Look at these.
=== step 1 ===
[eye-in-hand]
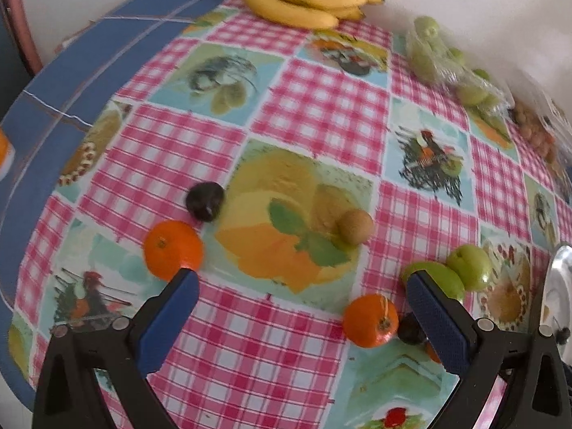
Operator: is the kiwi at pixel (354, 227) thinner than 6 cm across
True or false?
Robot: true
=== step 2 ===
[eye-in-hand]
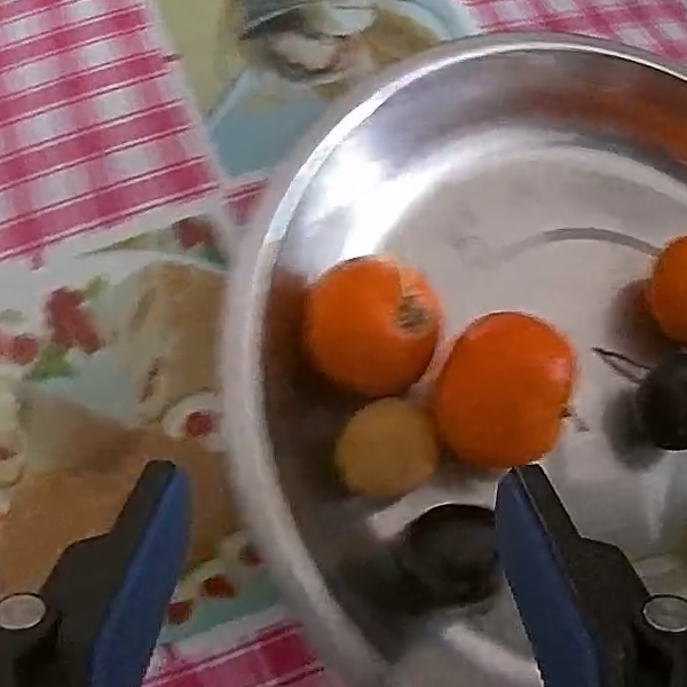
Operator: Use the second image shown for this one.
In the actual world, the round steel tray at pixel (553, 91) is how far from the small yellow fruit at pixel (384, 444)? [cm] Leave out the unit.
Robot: 13.7
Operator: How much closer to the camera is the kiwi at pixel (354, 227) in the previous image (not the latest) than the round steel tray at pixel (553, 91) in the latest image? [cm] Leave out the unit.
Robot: 5.7
